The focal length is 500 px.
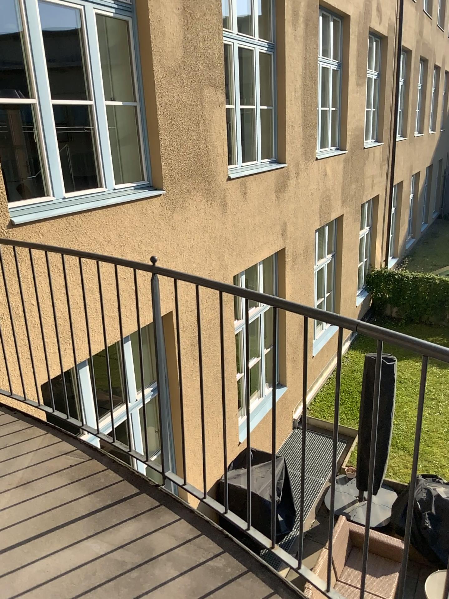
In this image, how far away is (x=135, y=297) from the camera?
3.54m

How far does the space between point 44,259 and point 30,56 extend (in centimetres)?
153

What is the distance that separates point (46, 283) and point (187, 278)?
2.40m

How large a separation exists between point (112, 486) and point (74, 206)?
2609 millimetres

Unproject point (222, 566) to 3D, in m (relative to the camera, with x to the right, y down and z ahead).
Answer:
(-0.01, 0.98, 1.82)

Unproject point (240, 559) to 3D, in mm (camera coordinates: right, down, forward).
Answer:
(57, 970, 1845)

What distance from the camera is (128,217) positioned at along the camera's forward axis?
15.1 feet

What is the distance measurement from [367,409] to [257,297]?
485 mm

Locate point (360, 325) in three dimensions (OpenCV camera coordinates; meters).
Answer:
(0.35, 0.07, 1.31)

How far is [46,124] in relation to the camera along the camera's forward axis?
3.91 metres

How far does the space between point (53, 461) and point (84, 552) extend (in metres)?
0.64

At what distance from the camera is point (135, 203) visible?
15.2 ft

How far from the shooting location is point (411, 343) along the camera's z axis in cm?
122

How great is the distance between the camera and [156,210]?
471 centimetres

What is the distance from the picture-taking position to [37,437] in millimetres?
2662

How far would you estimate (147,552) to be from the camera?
190cm

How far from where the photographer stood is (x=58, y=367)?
403 centimetres
